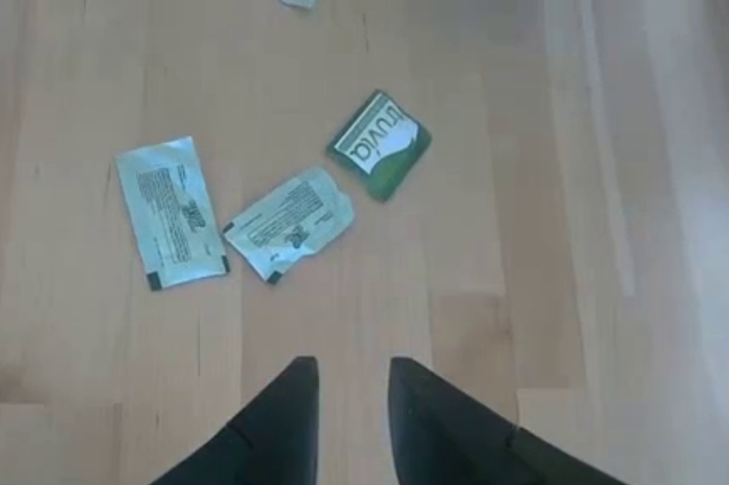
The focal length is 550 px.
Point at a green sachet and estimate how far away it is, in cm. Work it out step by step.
Location: (378, 145)
Opposite edges: (351, 120), (407, 170)
Size in pixels = sqrt((407 - 351)**2 + (170 - 120)**2) = 75 px
True size ~ 3.9 cm
Depth = focal length * true size / size in pixels = 550 * 3.9 / 75 = 28.6 cm
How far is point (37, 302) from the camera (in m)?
0.210
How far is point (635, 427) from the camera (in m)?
0.294
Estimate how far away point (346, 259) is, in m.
0.259
